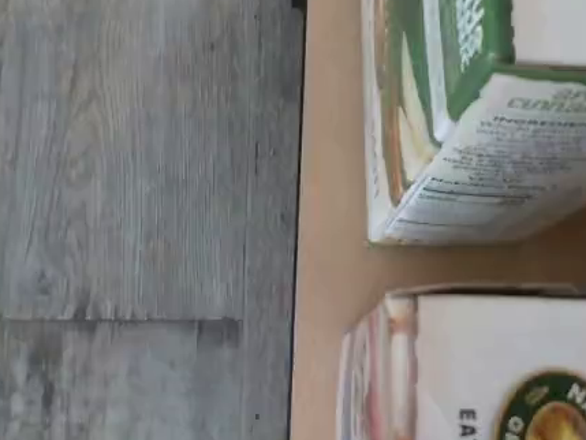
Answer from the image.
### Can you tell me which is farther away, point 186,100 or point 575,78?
Point 186,100, by depth.

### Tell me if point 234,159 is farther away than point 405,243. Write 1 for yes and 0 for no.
1

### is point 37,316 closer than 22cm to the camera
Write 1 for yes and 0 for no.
0

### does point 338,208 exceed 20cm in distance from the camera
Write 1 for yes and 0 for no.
1

